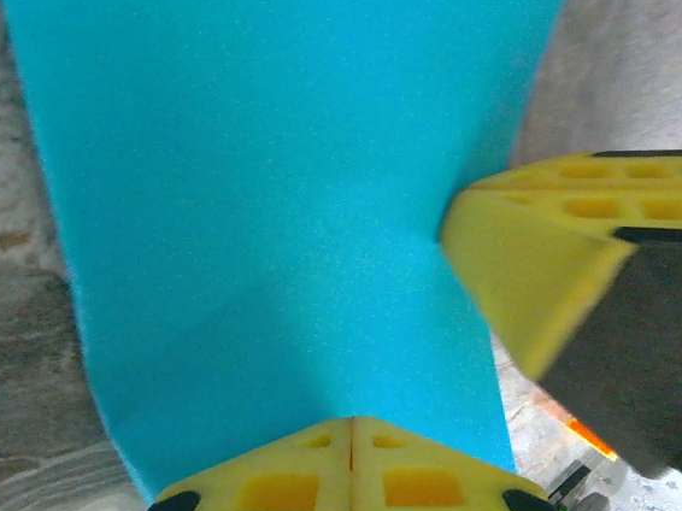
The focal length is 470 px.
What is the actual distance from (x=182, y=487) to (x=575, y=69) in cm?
12.4

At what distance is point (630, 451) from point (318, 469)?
6.8 centimetres

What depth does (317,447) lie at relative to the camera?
78mm

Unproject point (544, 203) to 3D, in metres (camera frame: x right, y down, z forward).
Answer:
(0.040, -0.010, 0.093)

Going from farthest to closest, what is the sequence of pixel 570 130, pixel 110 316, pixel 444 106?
pixel 570 130
pixel 444 106
pixel 110 316

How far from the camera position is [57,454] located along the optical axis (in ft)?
0.231

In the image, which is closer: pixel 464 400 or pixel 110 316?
pixel 110 316

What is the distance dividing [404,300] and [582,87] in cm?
7.5

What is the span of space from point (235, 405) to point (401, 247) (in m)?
0.046

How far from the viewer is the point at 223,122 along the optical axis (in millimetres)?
63

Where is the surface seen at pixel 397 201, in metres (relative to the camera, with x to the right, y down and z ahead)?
(0.011, -0.010, 0.093)

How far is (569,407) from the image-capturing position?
0.095m

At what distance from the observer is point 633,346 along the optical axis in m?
0.084

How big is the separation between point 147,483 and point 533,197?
0.091 m

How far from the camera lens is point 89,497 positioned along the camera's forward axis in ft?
0.256

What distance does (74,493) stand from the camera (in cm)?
7.6

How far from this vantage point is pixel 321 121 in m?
0.073

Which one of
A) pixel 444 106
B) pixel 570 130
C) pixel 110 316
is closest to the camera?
pixel 110 316

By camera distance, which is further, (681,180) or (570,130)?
(570,130)

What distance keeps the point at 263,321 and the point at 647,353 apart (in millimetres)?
69

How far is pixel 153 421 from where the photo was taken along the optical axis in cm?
7.7

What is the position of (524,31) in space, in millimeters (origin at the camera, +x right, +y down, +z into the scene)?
(37, -45, 96)

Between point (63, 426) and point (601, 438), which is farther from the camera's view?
point (601, 438)
